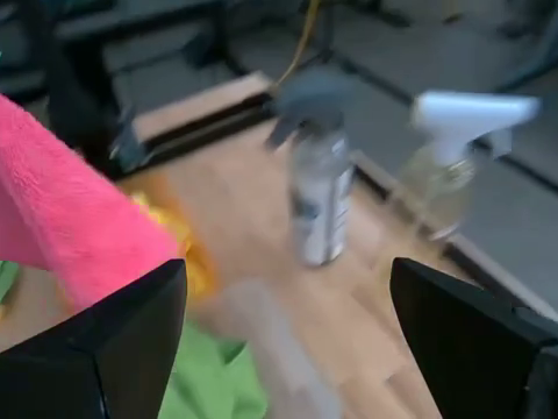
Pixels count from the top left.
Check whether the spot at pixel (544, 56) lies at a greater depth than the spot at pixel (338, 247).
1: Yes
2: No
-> 1
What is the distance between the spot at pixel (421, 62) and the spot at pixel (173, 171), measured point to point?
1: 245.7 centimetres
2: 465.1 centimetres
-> 1
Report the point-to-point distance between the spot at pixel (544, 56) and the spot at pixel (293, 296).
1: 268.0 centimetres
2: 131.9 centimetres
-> 1
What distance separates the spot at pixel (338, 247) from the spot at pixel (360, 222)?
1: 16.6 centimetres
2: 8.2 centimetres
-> 2
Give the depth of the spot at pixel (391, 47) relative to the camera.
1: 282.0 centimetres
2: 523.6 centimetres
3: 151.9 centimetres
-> 1
